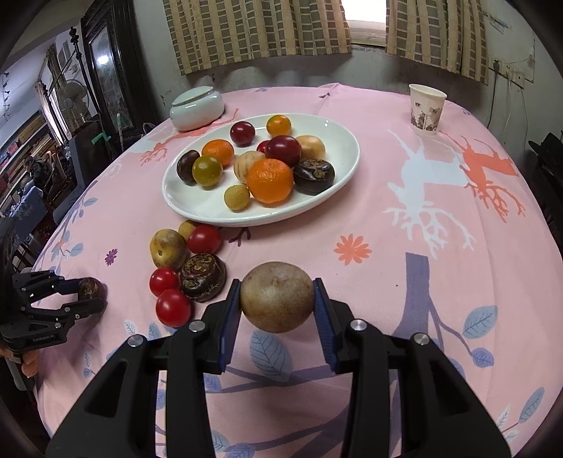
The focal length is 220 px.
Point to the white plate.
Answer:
(343, 166)

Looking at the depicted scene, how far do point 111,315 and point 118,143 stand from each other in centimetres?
171.5

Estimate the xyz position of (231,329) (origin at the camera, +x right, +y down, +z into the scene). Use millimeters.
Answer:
(-21, 44, 87)

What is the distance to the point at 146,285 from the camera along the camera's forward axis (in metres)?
0.190

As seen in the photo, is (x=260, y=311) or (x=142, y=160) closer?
(x=260, y=311)

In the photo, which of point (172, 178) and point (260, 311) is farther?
point (172, 178)

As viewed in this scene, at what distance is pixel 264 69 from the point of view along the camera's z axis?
0.875m

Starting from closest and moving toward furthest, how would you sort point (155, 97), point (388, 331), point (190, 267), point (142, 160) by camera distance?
point (388, 331) < point (190, 267) < point (142, 160) < point (155, 97)

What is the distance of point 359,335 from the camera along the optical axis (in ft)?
0.224

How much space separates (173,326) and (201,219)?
96 mm

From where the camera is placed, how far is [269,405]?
0.112 m

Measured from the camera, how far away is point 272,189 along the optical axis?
203mm

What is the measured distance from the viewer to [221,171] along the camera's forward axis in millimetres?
253

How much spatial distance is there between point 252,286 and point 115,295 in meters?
0.195

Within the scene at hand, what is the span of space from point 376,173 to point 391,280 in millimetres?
144

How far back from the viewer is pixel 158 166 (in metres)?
0.349

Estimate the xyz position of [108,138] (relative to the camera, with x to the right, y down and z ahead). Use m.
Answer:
(-1.303, -0.701, 1.159)

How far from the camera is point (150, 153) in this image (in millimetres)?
403
